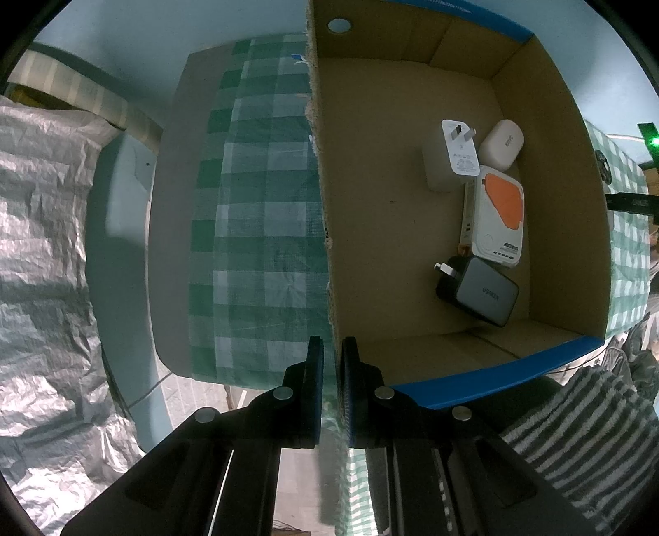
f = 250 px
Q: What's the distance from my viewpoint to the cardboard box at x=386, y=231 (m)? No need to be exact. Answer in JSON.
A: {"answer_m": 0.21}
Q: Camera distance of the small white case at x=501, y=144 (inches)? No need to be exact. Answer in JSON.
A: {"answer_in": 7}
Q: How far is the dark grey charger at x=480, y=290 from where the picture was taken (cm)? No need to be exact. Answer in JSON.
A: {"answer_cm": 18}
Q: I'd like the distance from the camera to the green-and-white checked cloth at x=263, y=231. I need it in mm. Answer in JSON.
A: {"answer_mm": 210}
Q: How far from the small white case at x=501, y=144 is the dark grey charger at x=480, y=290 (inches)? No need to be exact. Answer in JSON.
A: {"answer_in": 6}
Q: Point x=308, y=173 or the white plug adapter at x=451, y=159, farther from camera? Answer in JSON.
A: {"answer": "point x=308, y=173"}
